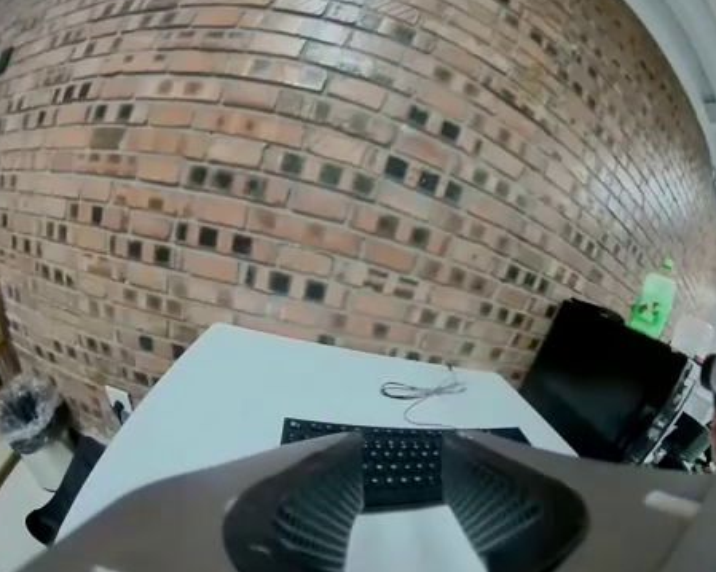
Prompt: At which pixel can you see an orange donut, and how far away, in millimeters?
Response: I'd need a view that shows the orange donut, and this one doesn't.

